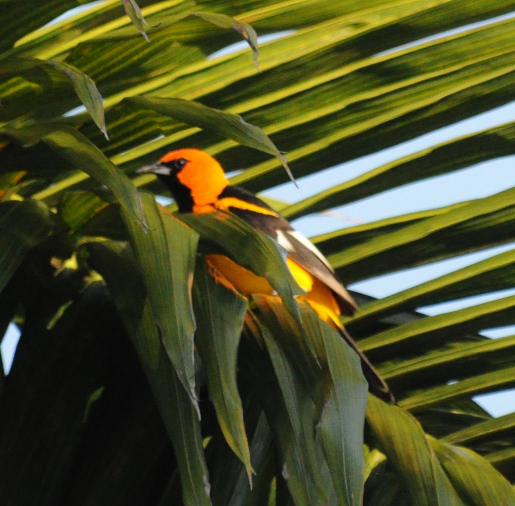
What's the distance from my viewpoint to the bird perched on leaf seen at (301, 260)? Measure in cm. 80.8
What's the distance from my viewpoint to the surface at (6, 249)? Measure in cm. 54.5
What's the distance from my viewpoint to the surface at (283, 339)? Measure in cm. 53.1
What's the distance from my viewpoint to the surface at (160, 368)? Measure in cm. 50.8
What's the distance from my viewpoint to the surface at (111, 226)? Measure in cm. 60.4
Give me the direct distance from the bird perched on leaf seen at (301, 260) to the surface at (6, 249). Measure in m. 0.294
